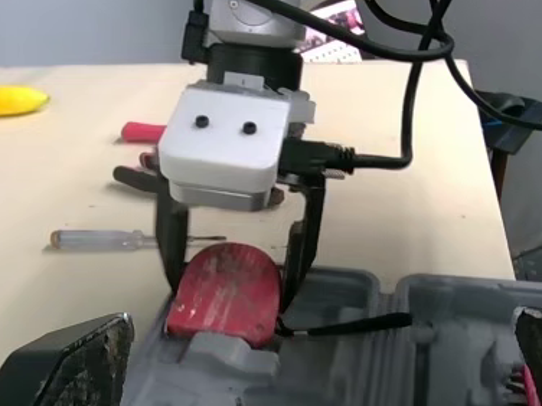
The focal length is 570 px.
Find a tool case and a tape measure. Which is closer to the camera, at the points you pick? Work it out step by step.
Tool case: pixel (385, 400), depth: about 26.0 cm
Tape measure: pixel (227, 295), depth: about 31.8 cm
Compare the depths: 26.0 < 31.8
Closer: tool case
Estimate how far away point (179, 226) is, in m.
0.303
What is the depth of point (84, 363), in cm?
7.9
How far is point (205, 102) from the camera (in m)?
0.231
